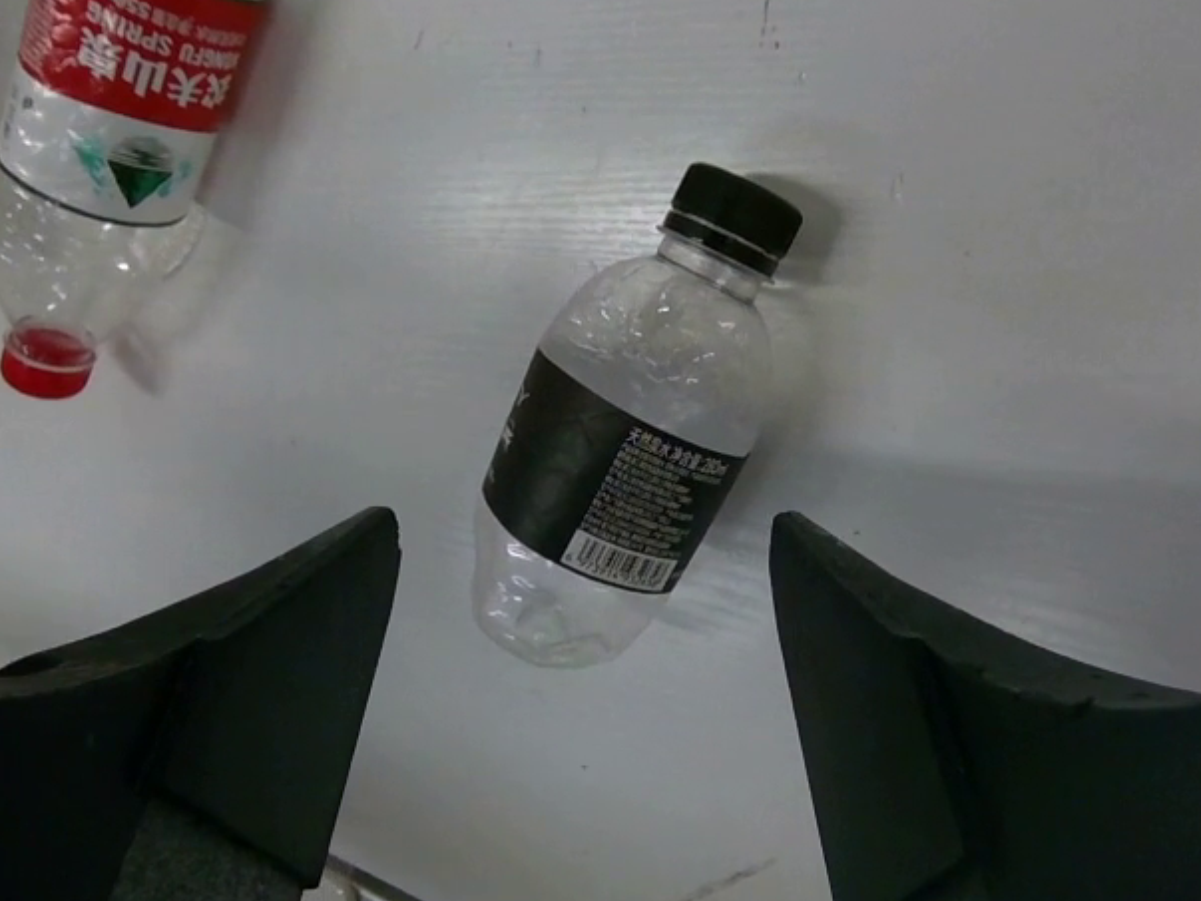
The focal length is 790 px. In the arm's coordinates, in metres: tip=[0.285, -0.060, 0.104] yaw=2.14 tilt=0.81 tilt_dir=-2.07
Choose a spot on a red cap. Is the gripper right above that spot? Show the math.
Red cap: at (46, 361)
Where the gripper would land: (679, 471)
Error right in the image ≈ -0.282 m
Error up in the image ≈ 0.013 m
Image right, in the arm's axes = (cos(yaw), sin(yaw)) = (cos(2.14), sin(2.14)) = (-0.539, 0.842)
Image up, in the arm's axes = (-sin(yaw), cos(yaw)) = (-0.842, -0.539)
Move = error right × image right + error up × image up = -0.282 × (-0.539, 0.842) + 0.013 × (-0.842, -0.539) = (0.141, -0.244) m
Target = tip + move = (0.285, -0.060) + (0.141, -0.244) = (0.426, -0.304) m
Distance to move = √(0.141² + (-0.244)²) = 0.282 m
Lined up (within 0.02 m)? 0.282 ≥ 0.02, so no
